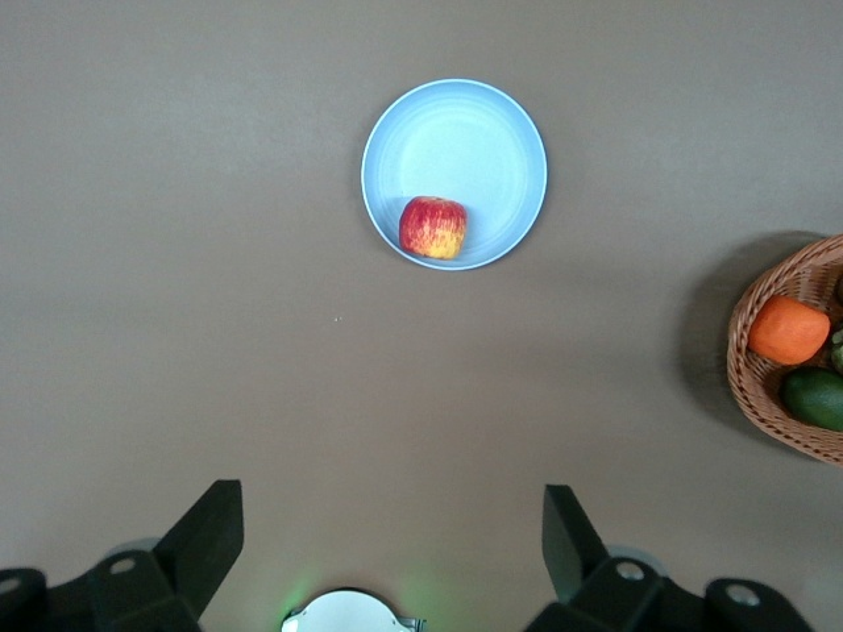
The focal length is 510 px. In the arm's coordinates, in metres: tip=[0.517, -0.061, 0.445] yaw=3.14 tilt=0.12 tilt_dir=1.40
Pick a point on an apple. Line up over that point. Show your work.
Apple: pixel (431, 227)
Where the gripper would land: (424, 294)
Error right in the picture: about 0.011 m
Error up in the picture: about 0.080 m
Picture right, in the arm's axes = (cos(yaw), sin(yaw)) = (cos(3.14), sin(3.14)) = (-1.000, 0.002)
Picture up, in the arm's axes = (-sin(yaw), cos(yaw)) = (-0.002, -1.000)
Move = error right * picture right + error up * picture up = 0.011 * (-1.000, 0.002) + 0.080 * (-0.002, -1.000) = (-0.011, -0.080) m
Goal = tip + move = (0.517, -0.061) + (-0.011, -0.080) = (0.506, -0.141) m
Distance to move = sqrt((-0.011)^2 + (-0.080)^2) = 0.081 m
Lined up already (within 0.02 m)? 0.081 >= 0.02, so no
